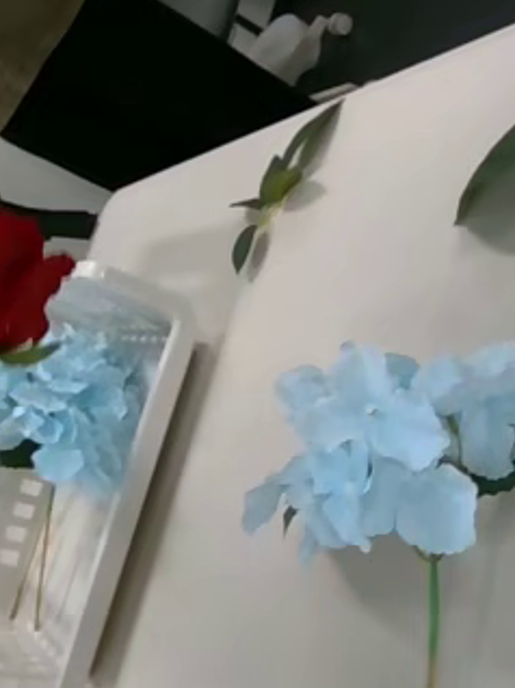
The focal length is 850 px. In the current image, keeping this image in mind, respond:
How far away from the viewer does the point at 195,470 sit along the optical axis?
2.229 ft

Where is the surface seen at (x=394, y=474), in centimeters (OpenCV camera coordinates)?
(5.7, 5.4, 35.2)

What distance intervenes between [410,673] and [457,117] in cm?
33.9

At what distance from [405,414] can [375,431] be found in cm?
1.5

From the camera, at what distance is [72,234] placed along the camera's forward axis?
115.1cm

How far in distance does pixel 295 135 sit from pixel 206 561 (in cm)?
35.4

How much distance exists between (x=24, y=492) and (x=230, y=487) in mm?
363

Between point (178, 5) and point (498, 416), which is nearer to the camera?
point (498, 416)

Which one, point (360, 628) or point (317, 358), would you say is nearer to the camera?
point (360, 628)

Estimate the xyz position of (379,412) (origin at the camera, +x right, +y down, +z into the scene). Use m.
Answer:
(0.053, 0.029, 0.366)

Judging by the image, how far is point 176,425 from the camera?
28.98 inches

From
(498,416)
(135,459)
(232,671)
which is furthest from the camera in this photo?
(135,459)

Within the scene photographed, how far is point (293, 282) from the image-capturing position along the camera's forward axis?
25.74 inches

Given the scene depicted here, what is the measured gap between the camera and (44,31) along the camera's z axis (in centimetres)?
130.0

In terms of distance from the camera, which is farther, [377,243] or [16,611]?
[16,611]

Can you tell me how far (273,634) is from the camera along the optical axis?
0.524 m

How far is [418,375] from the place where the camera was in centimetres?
38.0

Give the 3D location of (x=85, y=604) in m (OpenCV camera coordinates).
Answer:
(-0.135, 0.206, 0.675)

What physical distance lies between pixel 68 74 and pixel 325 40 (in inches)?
51.04

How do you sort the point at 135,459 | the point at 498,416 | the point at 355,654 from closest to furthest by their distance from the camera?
1. the point at 498,416
2. the point at 355,654
3. the point at 135,459

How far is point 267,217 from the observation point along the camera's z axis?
2.379 feet

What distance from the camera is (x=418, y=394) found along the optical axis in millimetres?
366

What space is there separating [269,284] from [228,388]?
0.293 feet
